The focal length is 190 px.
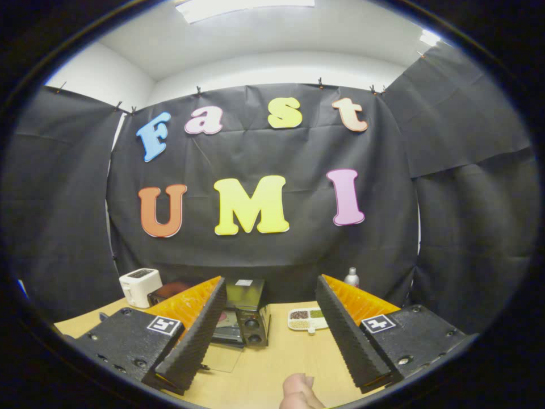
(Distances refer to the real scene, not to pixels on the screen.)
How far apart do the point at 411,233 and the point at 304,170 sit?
0.715 metres

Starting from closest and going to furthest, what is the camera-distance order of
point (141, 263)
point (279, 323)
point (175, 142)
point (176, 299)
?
point (176, 299) → point (279, 323) → point (141, 263) → point (175, 142)

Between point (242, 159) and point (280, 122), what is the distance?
32.0cm

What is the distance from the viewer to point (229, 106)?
0.931 m

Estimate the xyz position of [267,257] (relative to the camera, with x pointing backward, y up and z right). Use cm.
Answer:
(-81.2, -27.6, -2.1)

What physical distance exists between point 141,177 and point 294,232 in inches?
34.83

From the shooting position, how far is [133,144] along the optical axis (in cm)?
80.2

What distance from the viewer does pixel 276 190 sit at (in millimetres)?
858

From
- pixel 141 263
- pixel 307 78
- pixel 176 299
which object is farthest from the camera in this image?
pixel 307 78

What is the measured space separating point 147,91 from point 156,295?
5.561 feet

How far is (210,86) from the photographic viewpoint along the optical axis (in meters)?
0.993

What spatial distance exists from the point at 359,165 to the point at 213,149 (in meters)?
0.767

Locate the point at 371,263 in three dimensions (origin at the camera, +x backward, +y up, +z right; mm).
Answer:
(-785, -335, 507)

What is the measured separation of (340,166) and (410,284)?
882mm

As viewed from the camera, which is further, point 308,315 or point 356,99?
point 356,99

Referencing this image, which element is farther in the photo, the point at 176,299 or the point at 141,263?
the point at 141,263

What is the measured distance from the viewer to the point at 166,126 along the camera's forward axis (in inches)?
33.84

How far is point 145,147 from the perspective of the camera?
0.827m

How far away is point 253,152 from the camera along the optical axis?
892 mm

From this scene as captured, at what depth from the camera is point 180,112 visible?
0.882 metres

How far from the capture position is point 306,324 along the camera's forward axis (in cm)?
49.2

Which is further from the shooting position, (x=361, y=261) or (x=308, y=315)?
(x=361, y=261)

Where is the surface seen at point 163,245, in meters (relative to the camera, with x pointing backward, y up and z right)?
(-0.765, -0.226, -0.540)
